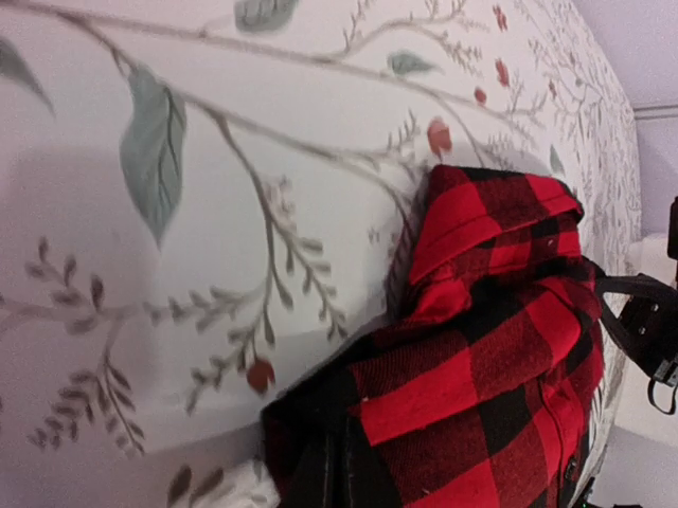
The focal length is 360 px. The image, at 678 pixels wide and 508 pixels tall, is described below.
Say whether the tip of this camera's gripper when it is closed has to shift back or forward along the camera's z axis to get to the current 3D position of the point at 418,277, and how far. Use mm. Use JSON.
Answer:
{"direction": "forward", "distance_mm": 20}

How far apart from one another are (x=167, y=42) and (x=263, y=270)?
2.45 inches

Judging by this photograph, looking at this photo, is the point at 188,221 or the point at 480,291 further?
the point at 480,291

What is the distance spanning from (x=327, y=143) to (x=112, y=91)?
59 mm

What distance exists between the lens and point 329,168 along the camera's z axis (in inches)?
3.94

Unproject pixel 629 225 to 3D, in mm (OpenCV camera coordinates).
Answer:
(439, -35, 416)

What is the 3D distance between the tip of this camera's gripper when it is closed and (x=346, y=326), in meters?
0.031

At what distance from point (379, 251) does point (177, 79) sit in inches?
2.99

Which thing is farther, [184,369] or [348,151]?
[348,151]

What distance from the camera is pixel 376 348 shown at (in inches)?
4.22

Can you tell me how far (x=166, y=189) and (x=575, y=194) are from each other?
0.889 ft

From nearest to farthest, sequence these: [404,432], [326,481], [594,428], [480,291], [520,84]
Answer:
1. [326,481]
2. [404,432]
3. [480,291]
4. [520,84]
5. [594,428]

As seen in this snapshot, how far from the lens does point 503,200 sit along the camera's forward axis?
0.128 meters

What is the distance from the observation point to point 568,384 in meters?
0.150

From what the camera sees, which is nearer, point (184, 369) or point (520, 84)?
point (184, 369)

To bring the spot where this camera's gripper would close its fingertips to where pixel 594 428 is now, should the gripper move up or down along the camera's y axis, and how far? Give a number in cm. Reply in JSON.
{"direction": "down", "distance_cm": 20.8}

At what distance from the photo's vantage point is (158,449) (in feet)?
0.240

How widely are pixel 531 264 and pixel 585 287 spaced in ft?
0.121

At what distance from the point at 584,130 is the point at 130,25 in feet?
1.076

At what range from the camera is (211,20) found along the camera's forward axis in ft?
0.250

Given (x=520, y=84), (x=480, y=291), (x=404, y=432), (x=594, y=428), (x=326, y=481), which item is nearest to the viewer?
(x=326, y=481)

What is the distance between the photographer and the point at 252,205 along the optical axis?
87 mm

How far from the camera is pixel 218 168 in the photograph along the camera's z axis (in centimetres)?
8.1

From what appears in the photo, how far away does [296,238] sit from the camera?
3.73 inches

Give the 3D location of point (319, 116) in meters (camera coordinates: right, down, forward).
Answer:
(-0.005, -0.037, 0.097)

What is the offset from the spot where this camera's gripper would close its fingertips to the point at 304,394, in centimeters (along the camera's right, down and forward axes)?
(-0.9, -1.2, 0.0)

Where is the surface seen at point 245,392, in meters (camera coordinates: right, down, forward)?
(-0.024, 0.037, 0.087)
